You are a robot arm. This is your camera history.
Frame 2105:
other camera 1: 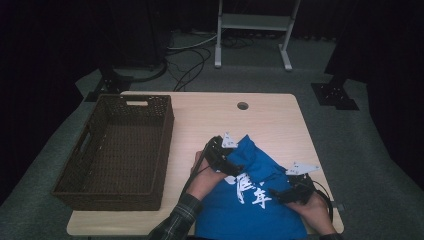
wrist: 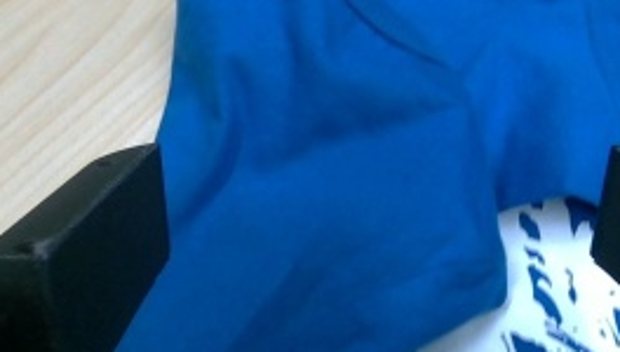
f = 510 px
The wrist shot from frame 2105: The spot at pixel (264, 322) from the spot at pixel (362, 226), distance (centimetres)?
3.7 cm
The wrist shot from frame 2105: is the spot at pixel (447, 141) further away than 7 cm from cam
Yes
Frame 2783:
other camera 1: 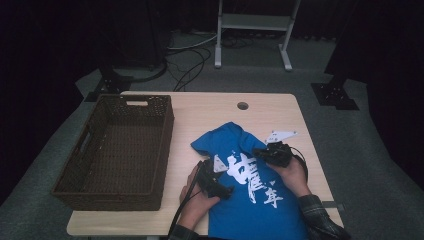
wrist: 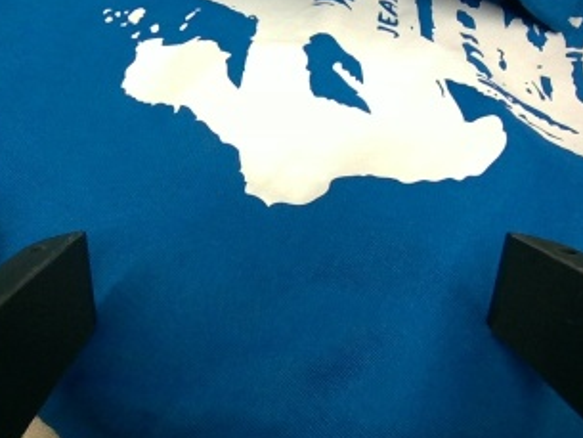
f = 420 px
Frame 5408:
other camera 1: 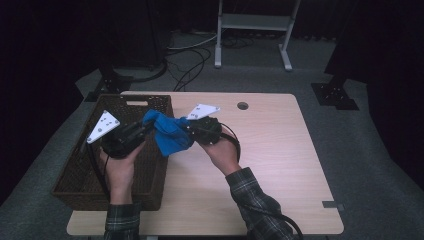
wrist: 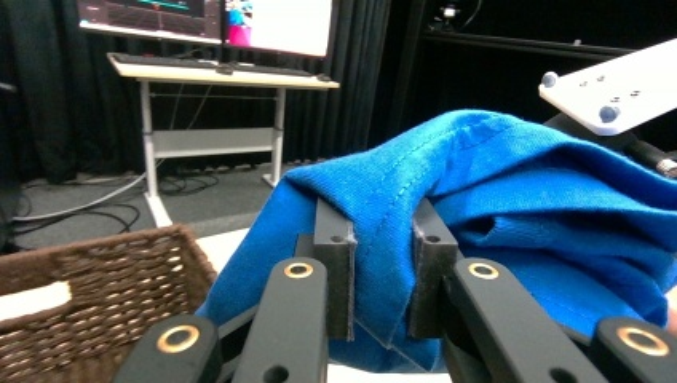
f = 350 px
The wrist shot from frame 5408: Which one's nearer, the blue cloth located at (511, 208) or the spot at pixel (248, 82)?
The blue cloth located at (511, 208)
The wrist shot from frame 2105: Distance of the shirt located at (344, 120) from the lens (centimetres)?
15.5 cm
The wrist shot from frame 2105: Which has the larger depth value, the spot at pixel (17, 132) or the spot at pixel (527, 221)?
The spot at pixel (17, 132)
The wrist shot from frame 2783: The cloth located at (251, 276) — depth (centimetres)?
9.9 cm
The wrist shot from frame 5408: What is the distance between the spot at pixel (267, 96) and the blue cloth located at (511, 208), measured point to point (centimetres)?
236.1 cm
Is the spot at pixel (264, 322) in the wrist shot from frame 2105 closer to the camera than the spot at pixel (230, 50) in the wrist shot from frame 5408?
Yes
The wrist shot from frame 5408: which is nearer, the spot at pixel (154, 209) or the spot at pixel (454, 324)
The spot at pixel (454, 324)
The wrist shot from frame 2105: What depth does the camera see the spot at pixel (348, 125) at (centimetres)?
15.5 cm
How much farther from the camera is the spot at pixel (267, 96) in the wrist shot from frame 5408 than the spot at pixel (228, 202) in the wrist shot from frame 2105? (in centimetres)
214.6 cm
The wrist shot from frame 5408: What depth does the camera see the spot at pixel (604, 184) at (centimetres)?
9.0 cm
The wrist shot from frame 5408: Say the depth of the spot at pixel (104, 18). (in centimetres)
152.9 cm
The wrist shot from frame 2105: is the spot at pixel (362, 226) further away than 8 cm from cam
Yes
